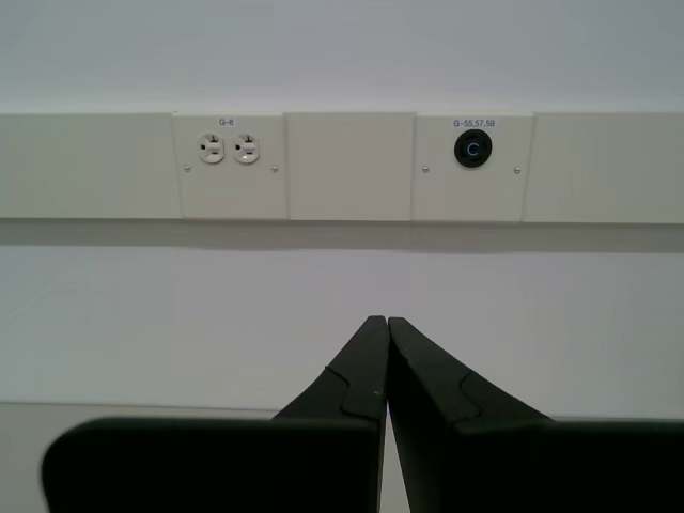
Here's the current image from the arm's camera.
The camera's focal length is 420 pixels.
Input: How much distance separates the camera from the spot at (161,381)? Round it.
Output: about 60 centimetres
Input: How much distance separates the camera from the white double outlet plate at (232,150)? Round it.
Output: about 46 centimetres
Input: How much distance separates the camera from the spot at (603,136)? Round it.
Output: about 44 centimetres
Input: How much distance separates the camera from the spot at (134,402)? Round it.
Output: about 61 centimetres
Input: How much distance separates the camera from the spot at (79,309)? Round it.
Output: about 57 centimetres
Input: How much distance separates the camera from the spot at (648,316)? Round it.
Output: about 55 centimetres
